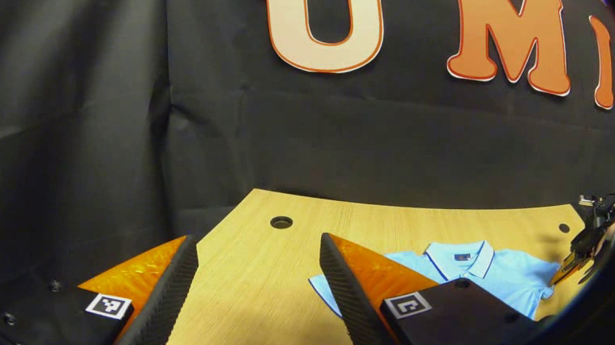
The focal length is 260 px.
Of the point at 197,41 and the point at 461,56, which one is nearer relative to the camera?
the point at 461,56

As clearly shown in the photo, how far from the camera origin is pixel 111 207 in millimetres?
519

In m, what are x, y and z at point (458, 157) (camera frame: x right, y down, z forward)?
(0.364, -0.025, 0.533)

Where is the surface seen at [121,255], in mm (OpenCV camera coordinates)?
(-517, 305, 564)

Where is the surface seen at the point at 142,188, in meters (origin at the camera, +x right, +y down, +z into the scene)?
(-0.432, 0.064, 0.574)

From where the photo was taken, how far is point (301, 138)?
0.633 metres

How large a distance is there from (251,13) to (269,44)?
116 millimetres

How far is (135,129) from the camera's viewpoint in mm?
520

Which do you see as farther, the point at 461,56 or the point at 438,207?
the point at 438,207

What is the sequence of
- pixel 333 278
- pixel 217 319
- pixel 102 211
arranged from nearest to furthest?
pixel 333 278, pixel 217 319, pixel 102 211

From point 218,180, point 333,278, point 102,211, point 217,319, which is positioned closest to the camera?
point 333,278

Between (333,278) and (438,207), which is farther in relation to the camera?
(438,207)

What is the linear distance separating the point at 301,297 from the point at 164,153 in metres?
0.555

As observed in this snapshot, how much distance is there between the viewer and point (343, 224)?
61.8cm

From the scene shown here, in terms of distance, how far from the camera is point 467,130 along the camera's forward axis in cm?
49.3

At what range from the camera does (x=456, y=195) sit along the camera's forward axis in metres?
0.583

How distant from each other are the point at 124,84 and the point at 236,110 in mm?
310

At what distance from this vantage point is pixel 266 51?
1.810 ft

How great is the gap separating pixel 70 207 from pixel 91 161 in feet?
0.509

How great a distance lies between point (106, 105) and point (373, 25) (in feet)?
2.147

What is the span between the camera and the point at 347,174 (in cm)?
64.7

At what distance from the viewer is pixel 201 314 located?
1.112 feet

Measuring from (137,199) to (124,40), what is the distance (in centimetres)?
48.7
